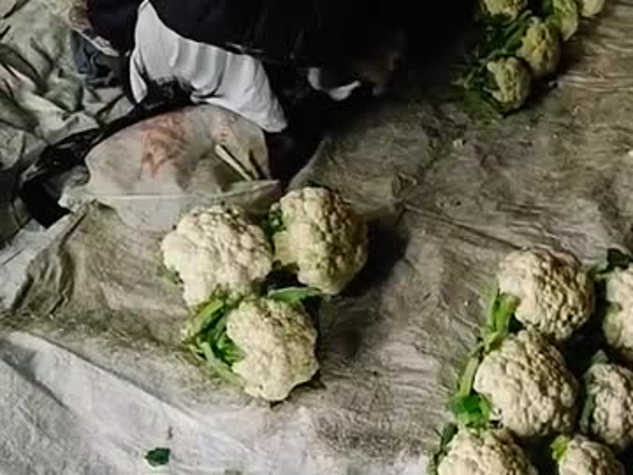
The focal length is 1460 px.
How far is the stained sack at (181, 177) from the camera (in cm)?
196.9
